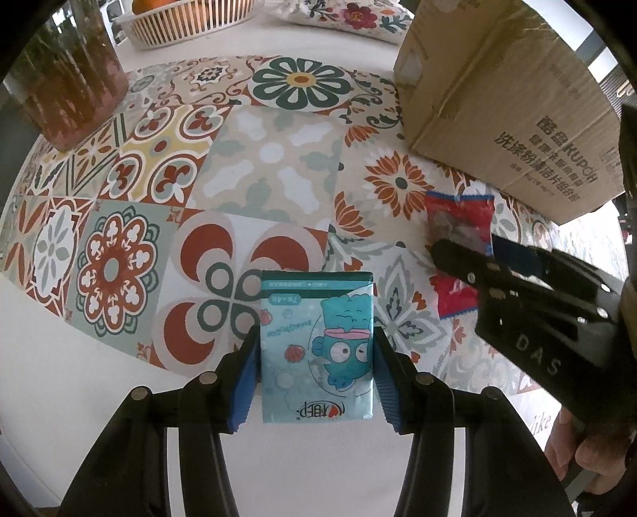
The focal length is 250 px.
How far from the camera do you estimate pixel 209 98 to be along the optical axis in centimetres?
16.1

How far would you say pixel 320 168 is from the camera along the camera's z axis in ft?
0.510

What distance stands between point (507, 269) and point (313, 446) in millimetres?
141

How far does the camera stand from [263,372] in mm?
98

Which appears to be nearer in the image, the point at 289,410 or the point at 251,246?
the point at 289,410

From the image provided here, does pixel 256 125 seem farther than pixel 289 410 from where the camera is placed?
Yes

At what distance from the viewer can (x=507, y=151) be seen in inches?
4.89

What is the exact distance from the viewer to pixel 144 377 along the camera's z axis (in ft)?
0.372

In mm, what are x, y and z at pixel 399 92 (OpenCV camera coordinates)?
(82, -174, 183)

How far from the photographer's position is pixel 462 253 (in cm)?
11.5

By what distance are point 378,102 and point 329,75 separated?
56 millimetres

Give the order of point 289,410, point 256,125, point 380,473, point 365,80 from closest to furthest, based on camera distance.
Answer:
point 289,410
point 380,473
point 256,125
point 365,80

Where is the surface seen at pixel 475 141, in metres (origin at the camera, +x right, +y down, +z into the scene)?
(0.114, -0.092, 0.129)

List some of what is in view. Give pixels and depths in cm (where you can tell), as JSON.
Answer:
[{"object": "big cardboard box", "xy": [509, 100]}, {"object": "floral cushion", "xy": [357, 16]}, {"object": "patterned mat", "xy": [271, 167], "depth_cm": 15.1}, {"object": "teal tissue pack", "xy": [314, 317], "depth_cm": 10.3}]

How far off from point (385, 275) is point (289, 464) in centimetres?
13.2

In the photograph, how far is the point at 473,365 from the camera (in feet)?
0.458

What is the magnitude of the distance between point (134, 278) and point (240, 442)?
120 millimetres

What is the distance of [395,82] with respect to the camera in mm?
192
